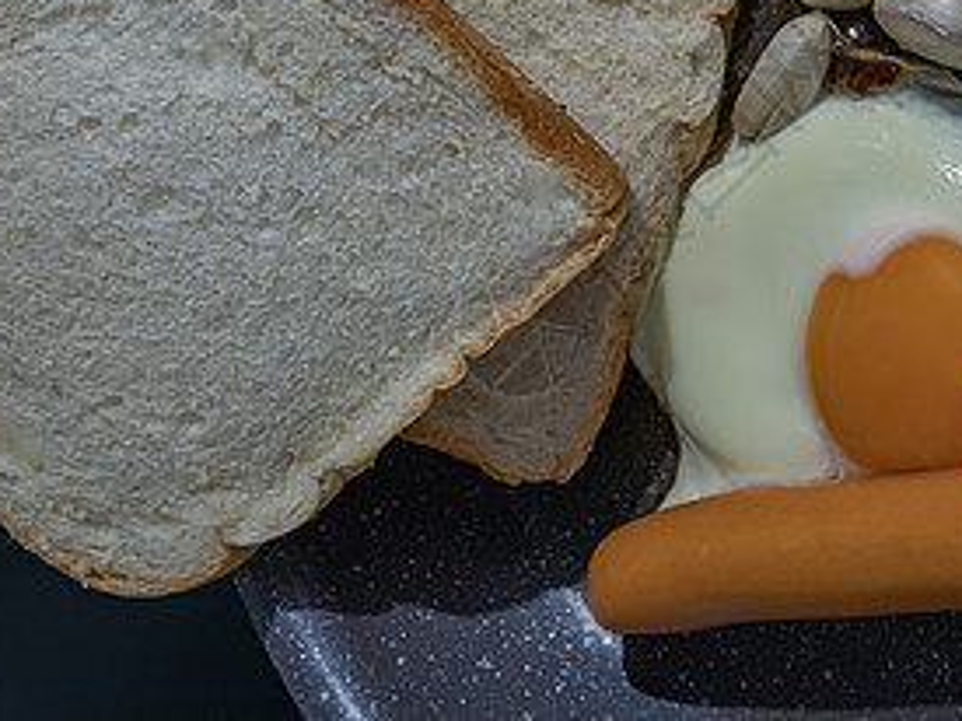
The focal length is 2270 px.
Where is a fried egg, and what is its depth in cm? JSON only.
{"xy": [935, 288], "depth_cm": 37.3}
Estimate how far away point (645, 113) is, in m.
0.380
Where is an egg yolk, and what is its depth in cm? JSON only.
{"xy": [921, 358], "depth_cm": 37.1}
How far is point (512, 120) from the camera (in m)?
0.364
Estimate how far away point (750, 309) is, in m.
0.386
